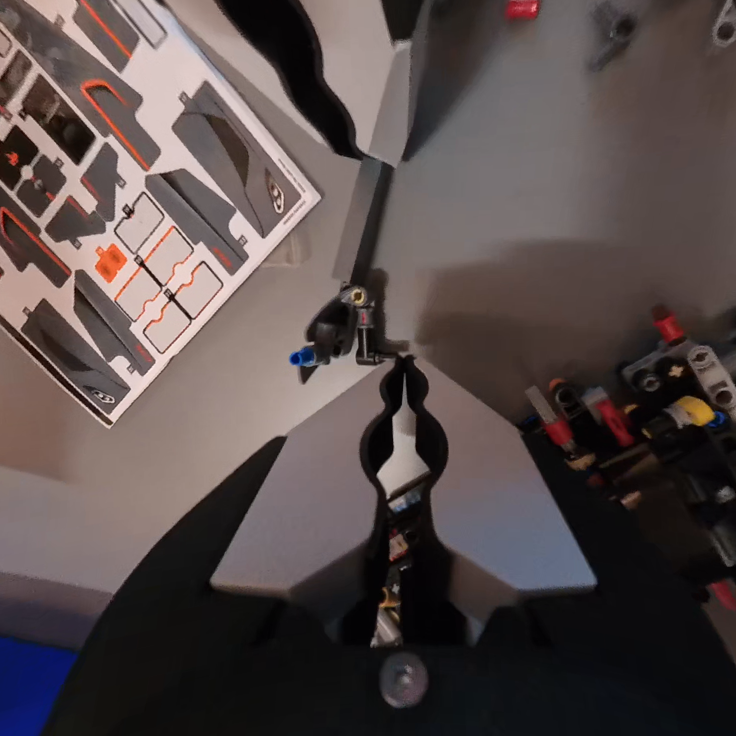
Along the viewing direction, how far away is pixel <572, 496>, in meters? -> approx. 0.074 m
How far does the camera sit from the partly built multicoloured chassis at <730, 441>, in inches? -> approx. 4.5 in
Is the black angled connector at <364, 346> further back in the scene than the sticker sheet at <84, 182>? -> nope
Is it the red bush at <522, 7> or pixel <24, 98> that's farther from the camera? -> pixel <24, 98>
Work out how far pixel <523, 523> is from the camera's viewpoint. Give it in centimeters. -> approx. 6.9 cm
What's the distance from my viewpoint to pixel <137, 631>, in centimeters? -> approx. 5.8 cm
